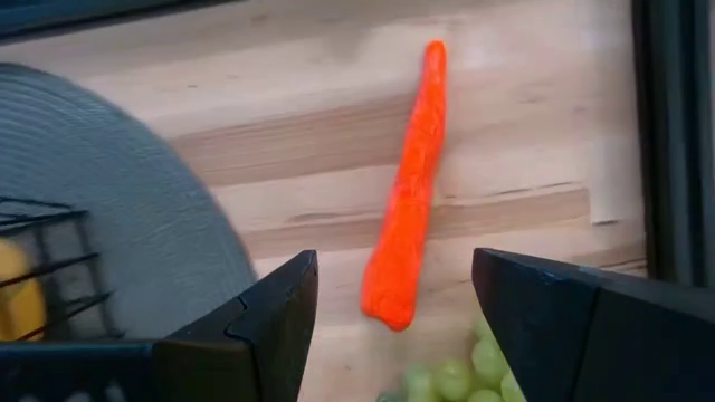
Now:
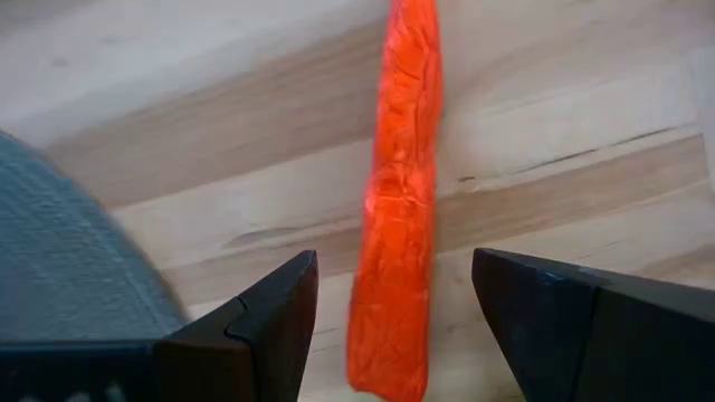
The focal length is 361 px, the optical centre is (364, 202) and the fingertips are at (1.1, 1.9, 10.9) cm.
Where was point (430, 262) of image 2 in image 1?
[423, 246]
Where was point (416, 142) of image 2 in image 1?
[423, 171]
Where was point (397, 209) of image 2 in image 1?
[408, 210]
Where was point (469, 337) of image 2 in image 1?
[442, 297]
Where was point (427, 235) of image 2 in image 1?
[424, 228]
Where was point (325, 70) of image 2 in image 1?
[372, 118]
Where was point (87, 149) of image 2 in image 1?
[204, 144]
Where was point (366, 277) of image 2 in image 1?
[383, 250]
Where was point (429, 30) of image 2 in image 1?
[440, 108]
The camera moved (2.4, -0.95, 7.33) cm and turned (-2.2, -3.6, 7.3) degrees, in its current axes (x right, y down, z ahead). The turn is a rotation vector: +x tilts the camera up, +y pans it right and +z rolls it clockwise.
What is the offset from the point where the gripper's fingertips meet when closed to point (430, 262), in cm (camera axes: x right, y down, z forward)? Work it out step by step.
Match in image 1: (423, 246)
Lens distortion: small
With the camera's turn undone = (423, 246) rotated by (2.2, 3.6, -7.3) degrees = (451, 223)
Disparity in y = 223 − 262 = -39 px
Pixels from centre = 223 − 202 = 21 px
Depth = (focal length × move down − pixels from centre × move ahead) ÷ disparity = (361 × (-0.95) − 21 × 7.33) ÷ (-39) = (-342.95 − 153.93) ÷ (-39) = -496.88 ÷ (-39) = 12.7 cm
Right of the camera = (x − centre x) × depth ÷ focal length = (430 − 364) × 12.7 ÷ 361 = 2.3 cm
Down from the camera = (y − centre y) × depth ÷ focal length = (262 − 202) × 12.7 ÷ 361 = 2.1 cm
From the fingertips = (right, down, depth) − fingertips = (2.3, 2.1, 12.7) − (1.1, 1.9, 10.9) = (1.2, 0.2, 1.8) cm
Is that point where the fingertips would close? no
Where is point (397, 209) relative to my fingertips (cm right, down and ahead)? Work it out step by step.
Match in image 1: (408, 210)
Lens distortion: small
With the camera's turn undone = (408, 210) rotated by (2.2, 3.6, -7.3) degrees = (431, 189)
Disparity in x = 431 − 397 = 34 px
Pixels from centre = 431 − 364 = 67 px
Depth = (focal length × move right − pixels from centre × move ahead) ÷ disparity = (361 × 2.4 − 67 × 7.33) ÷ 34 = (866.4 − 491.11) ÷ 34 = 375.29 ÷ 34 = 11.0 cm
Right of the camera = (x − centre x) × depth ÷ focal length = (397 − 364) × 11.0 ÷ 361 = 1.0 cm
Down from the camera = (y − centre y) × depth ÷ focal length = (209 − 202) × 11.0 ÷ 361 = 0.2 cm
From the fingertips = (right, down, depth) − fingertips = (1.0, 0.2, 11.0) − (1.1, 1.9, 10.9) = (-0.1, -1.7, 0.1) cm
Is that point where the fingertips would close? maybe
